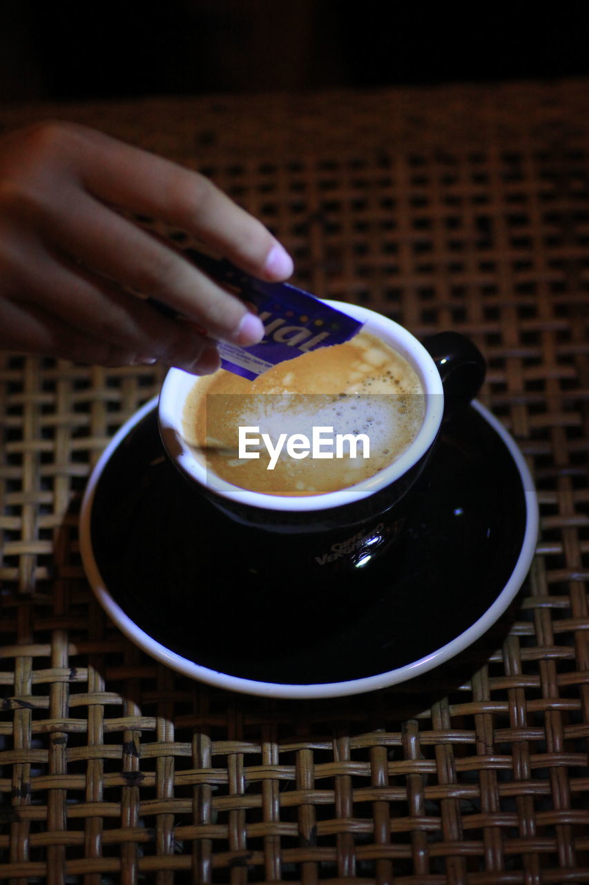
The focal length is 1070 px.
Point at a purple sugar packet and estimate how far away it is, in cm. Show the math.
Position in the image: (277, 318)
Edges: (183, 250), (340, 343)
Size in the image = √((340 − 183)² + (343 − 250)²) = 182 px
Actual size ≈ 5.5 cm
Distance = focal length × actual size ÷ size in the image = 1070 × 5.5 ÷ 182 = 32.3 cm
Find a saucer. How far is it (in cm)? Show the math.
Position in the image: (282, 618)
Edges: (88, 575), (529, 561)
Size in the image = √((529 − 88)² + (575 − 561)²) = 441 px
Actual size ≈ 15.0 cm
Distance = focal length × actual size ÷ size in the image = 1070 × 15.0 ÷ 441 = 36.4 cm
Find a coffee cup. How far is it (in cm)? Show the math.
Position in the image: (355, 502)
Edges: (227, 524), (482, 375)
Size in the image = √((482 − 227)² + (524 − 375)²) = 295 px
Actual size ≈ 9.4 cm
Distance = focal length × actual size ÷ size in the image = 1070 × 9.4 ÷ 295 = 34.1 cm
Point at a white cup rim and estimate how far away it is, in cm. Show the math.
Position in the image: (322, 501)
Edges: (173, 461), (441, 392)
Size in the image = √((441 − 173)² + (461 − 392)²) = 277 px
Actual size ≈ 8.9 cm
Distance = focal length × actual size ÷ size in the image = 1070 × 8.9 ÷ 277 = 34.4 cm
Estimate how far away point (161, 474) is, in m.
0.39
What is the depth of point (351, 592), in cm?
36.4
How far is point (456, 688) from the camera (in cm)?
36.2
